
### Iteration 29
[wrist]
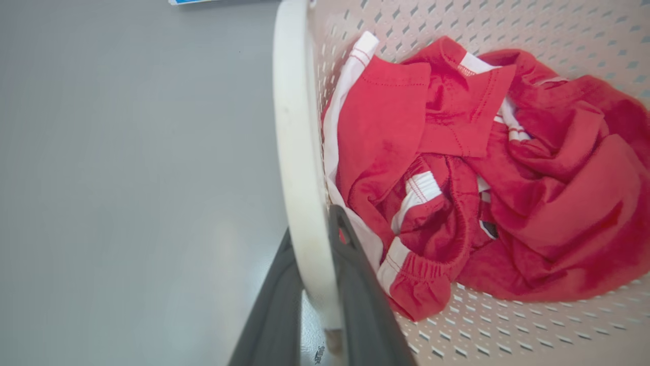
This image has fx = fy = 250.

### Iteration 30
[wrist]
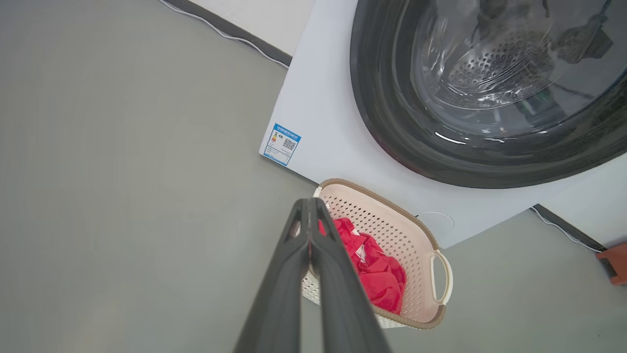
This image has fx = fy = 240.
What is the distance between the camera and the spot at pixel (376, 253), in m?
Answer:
0.503
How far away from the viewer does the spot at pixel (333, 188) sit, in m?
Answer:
0.479
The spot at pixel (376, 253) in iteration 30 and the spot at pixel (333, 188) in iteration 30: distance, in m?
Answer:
0.169
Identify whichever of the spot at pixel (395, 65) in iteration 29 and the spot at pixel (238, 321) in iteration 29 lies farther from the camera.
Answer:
spot at pixel (238, 321) in iteration 29
